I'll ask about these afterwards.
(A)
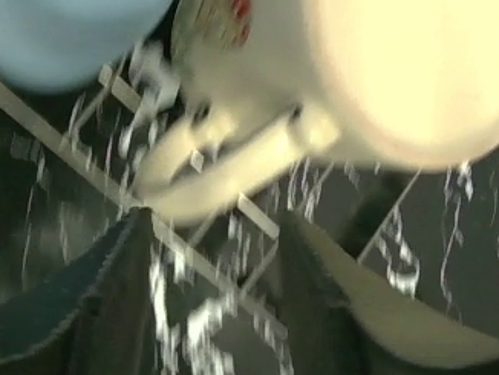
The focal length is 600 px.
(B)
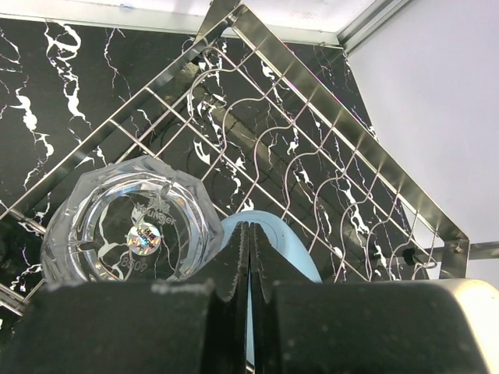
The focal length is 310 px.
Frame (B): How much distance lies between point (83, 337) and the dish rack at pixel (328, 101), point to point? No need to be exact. 32cm
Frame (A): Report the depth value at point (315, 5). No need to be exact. 18cm
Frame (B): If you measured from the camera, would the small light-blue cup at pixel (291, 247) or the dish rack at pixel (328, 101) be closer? The small light-blue cup
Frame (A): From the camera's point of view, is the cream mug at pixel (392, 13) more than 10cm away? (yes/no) Yes
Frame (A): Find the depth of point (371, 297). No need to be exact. 10cm
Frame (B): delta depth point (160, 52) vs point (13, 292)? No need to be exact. 11cm
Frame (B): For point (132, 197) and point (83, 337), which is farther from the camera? Point (132, 197)
